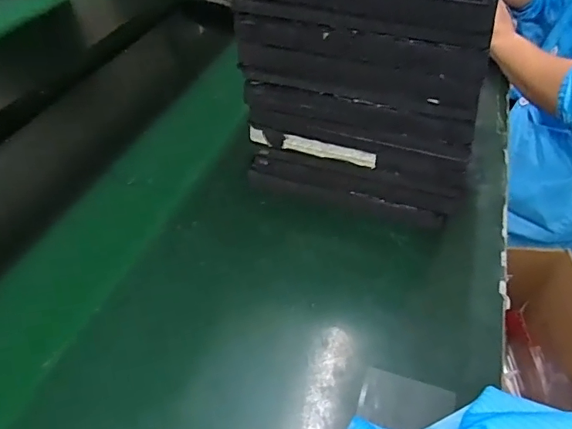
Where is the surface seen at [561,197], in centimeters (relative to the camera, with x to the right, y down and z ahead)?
(50.1, -3.2, 81.3)

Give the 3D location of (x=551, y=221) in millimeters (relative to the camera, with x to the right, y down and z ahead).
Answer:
(485, 12, 816)

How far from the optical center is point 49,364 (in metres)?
0.428

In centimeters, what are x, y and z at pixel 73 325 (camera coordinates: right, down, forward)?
(-20.1, 10.7, 45.4)

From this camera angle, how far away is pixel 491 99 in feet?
2.445

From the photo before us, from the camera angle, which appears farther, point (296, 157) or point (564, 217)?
point (564, 217)

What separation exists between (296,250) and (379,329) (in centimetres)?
12.9

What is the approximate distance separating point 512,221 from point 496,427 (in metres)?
0.683

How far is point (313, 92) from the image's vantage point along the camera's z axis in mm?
489

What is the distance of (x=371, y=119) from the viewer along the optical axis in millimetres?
484

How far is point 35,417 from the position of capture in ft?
1.310

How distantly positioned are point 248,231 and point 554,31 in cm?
83.0

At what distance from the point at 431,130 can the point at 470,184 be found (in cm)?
17.3

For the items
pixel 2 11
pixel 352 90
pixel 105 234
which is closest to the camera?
pixel 352 90

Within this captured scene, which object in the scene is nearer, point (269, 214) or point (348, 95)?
point (348, 95)

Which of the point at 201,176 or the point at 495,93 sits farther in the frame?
the point at 495,93

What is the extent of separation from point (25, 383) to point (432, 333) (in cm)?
37.8

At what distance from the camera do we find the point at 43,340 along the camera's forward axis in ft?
1.450

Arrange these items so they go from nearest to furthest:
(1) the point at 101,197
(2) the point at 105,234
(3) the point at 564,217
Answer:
(2) the point at 105,234 → (1) the point at 101,197 → (3) the point at 564,217

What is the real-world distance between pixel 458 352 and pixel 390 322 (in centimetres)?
7.1

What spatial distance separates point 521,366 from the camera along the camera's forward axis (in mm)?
837

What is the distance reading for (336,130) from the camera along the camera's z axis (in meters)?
0.506

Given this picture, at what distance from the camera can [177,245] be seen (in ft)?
1.734
